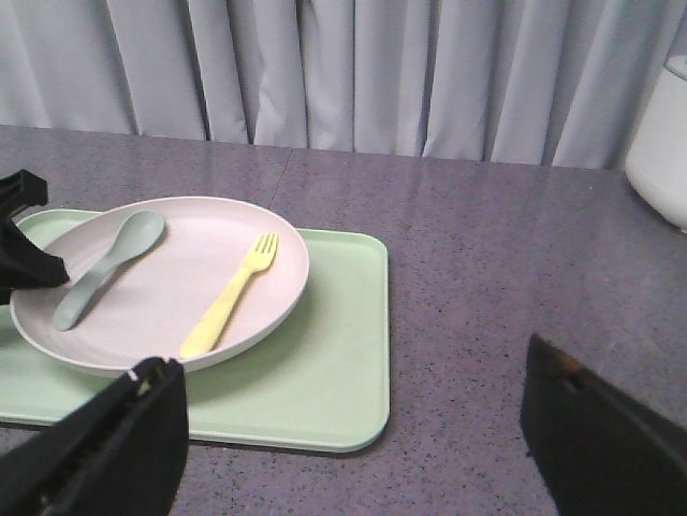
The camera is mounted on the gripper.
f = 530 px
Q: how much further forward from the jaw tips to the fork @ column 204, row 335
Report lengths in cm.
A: 27.3
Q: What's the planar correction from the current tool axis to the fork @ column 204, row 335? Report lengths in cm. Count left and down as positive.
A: (+11.4, +14.5)
